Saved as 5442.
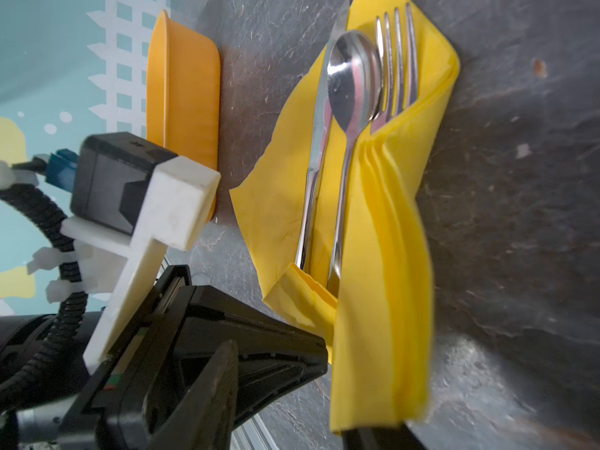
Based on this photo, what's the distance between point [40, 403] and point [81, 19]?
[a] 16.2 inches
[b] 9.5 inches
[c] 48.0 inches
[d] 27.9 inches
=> [d]
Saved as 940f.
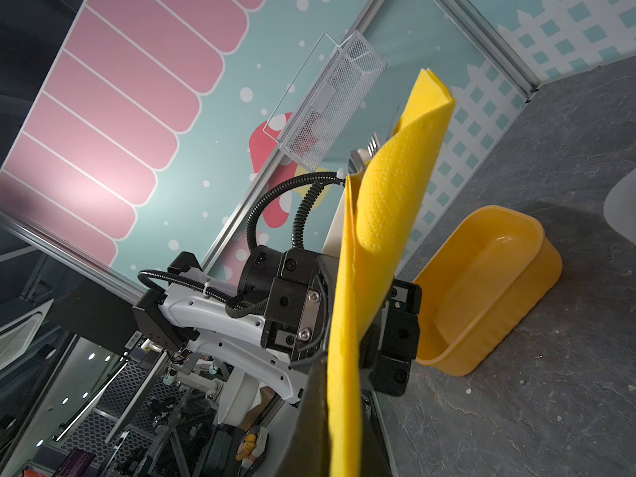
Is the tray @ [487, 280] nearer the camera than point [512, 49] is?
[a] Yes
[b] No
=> [a]
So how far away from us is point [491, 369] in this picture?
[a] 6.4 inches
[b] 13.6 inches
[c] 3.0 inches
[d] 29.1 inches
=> [b]
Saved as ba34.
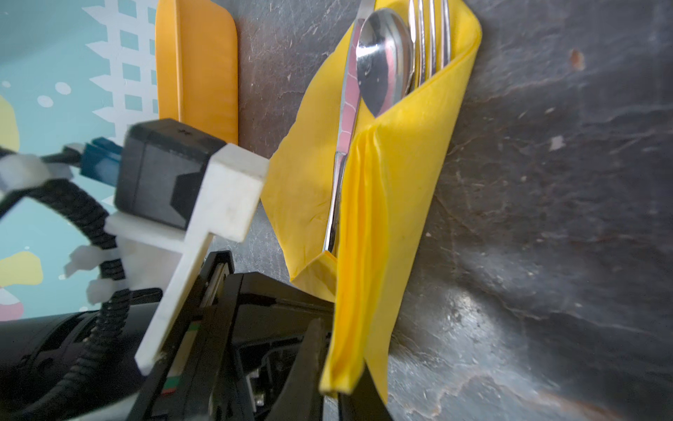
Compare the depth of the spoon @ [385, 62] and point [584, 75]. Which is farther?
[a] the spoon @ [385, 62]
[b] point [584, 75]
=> [a]
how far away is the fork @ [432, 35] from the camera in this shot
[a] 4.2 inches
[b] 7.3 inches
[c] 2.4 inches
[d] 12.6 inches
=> [a]
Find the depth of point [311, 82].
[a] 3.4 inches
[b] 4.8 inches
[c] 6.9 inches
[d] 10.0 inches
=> [c]
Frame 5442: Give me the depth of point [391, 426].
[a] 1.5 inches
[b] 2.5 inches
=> [b]
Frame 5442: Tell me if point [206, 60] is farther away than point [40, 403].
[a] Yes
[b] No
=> [a]
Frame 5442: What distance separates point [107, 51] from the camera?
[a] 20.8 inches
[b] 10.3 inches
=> [a]
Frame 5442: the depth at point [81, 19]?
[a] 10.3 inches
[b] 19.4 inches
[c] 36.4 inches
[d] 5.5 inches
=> [b]
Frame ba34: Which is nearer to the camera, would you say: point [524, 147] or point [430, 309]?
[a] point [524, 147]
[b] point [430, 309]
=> [a]
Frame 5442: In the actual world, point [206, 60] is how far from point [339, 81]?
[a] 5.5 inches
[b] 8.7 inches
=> [b]
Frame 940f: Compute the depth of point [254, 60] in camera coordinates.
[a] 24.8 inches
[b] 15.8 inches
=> [a]
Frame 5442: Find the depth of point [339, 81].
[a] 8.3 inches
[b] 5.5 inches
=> [b]
